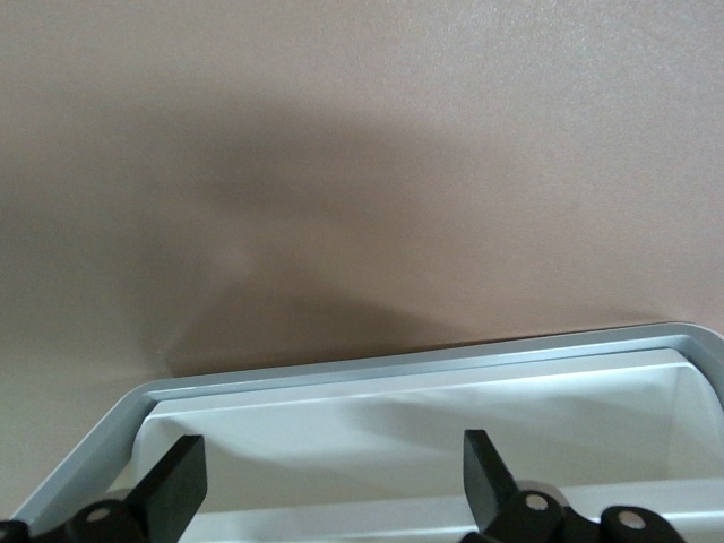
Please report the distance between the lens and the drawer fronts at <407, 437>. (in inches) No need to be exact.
8 inches
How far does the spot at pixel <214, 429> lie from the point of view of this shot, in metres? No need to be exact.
0.22 metres
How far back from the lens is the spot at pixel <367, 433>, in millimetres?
211 millimetres
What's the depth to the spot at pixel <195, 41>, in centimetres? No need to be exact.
17 centimetres
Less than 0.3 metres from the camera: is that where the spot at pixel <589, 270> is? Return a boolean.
true
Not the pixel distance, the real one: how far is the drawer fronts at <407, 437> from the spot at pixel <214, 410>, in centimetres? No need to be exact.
10 centimetres
